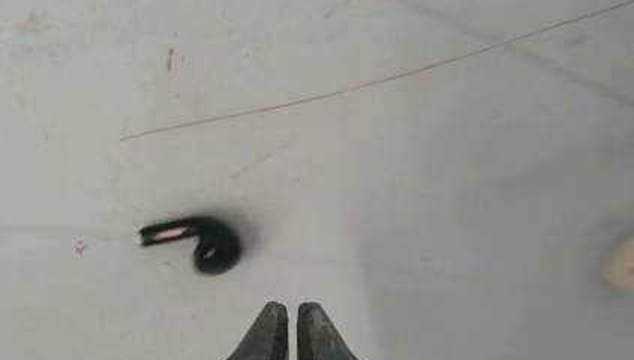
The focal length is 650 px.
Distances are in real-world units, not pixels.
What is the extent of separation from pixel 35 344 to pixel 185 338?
0.157 ft

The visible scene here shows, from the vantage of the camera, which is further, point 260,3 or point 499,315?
point 499,315

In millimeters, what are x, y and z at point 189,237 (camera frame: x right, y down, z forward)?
(-39, 18, 196)

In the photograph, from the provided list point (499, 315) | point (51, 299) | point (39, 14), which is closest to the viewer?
point (39, 14)

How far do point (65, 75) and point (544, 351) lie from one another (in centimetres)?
17.9

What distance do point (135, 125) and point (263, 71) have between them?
4.0cm

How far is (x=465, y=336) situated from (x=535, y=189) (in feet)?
0.18

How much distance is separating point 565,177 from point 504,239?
27 millimetres

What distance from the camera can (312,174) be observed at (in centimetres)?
19.7

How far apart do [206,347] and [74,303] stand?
0.04 m

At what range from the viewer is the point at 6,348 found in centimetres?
19.9

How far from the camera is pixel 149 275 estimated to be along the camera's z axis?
19.8 cm

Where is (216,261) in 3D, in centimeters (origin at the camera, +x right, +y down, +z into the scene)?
(-3.1, 2.5, 19.6)

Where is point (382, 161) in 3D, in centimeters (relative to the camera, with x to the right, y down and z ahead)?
(2.0, -0.5, 19.8)

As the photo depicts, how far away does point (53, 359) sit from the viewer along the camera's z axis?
0.20 metres

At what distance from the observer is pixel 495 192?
20.5cm

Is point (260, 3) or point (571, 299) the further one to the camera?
point (571, 299)

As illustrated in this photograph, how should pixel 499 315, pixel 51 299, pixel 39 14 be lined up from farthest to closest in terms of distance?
pixel 499 315 > pixel 51 299 > pixel 39 14

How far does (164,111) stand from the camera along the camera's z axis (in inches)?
7.34

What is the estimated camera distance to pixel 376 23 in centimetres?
18.8

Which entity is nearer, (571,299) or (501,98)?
(501,98)

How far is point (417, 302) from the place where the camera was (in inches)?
8.34

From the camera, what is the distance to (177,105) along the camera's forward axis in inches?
7.34
